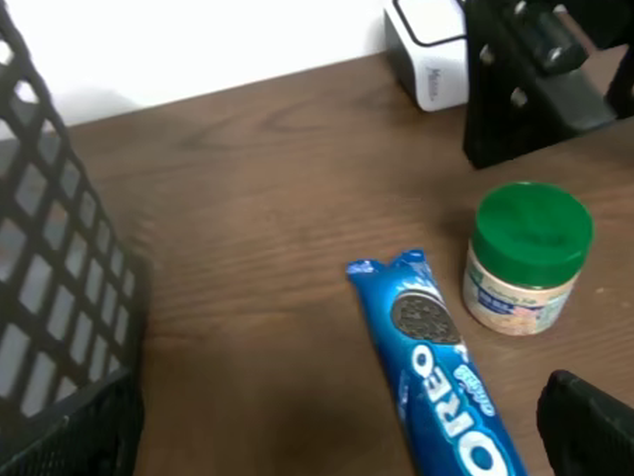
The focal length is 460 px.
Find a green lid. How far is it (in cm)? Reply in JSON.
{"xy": [532, 239], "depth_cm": 25.5}
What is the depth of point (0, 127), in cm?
18.2
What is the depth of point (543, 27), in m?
0.15
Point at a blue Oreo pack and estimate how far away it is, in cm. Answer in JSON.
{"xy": [456, 435], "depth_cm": 24.4}
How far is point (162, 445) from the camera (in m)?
0.28
